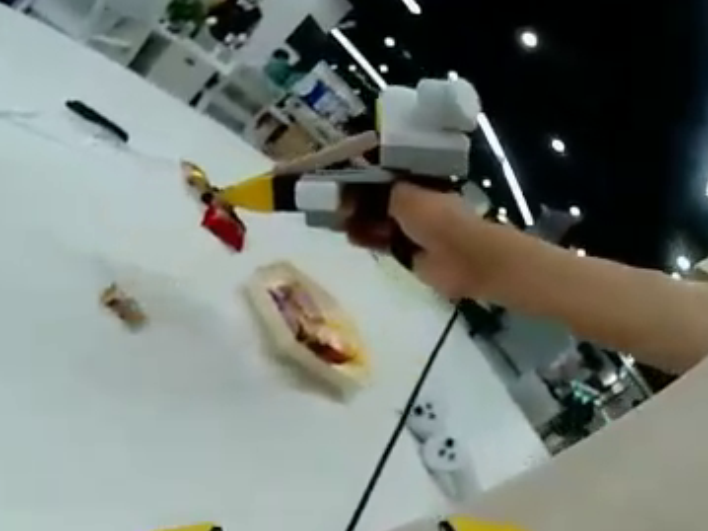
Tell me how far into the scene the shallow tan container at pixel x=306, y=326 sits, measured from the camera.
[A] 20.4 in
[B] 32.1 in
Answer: A
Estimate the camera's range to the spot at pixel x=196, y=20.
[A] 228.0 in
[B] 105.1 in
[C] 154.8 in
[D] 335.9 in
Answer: B
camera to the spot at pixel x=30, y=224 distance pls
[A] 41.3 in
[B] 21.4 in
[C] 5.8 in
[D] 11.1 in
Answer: D
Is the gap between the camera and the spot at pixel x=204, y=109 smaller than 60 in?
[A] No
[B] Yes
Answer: A
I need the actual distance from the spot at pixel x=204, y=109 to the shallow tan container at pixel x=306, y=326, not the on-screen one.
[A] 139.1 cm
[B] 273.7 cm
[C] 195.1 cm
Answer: B
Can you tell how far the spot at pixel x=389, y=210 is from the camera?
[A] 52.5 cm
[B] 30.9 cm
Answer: B
